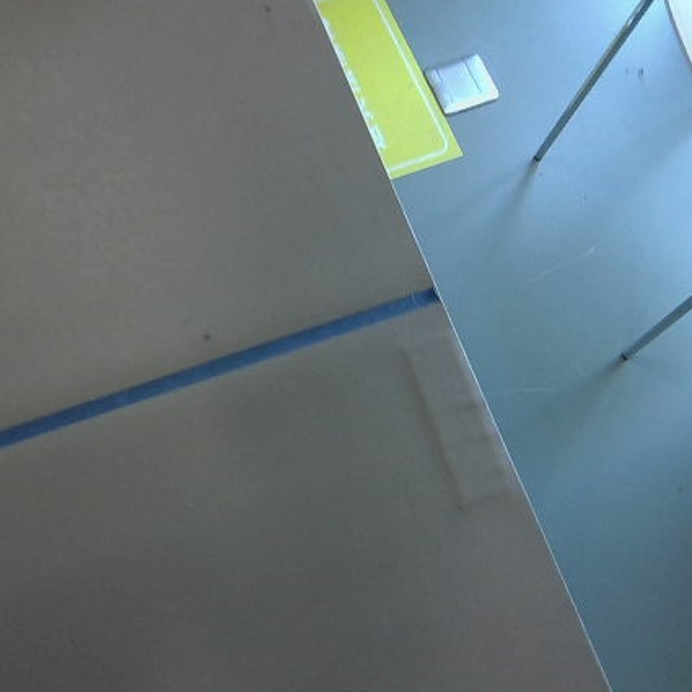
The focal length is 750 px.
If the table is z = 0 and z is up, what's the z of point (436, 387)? 0.0 inches
